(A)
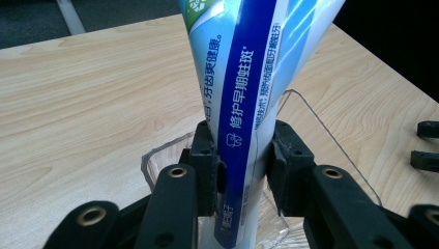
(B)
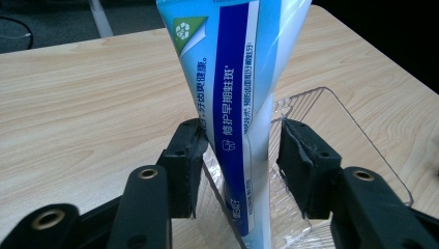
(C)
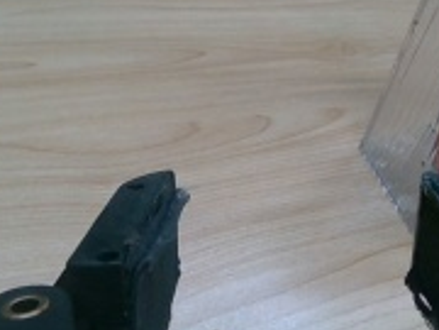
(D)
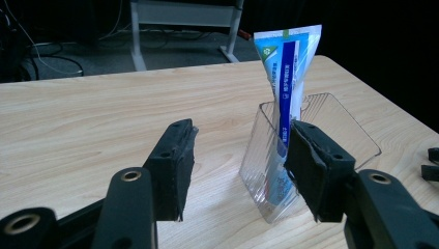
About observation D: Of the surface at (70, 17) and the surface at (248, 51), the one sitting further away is the surface at (248, 51).
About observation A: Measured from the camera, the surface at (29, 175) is 0.197 meters away.
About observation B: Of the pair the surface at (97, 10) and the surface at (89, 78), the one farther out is the surface at (97, 10).
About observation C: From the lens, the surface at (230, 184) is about 0.259 meters away.
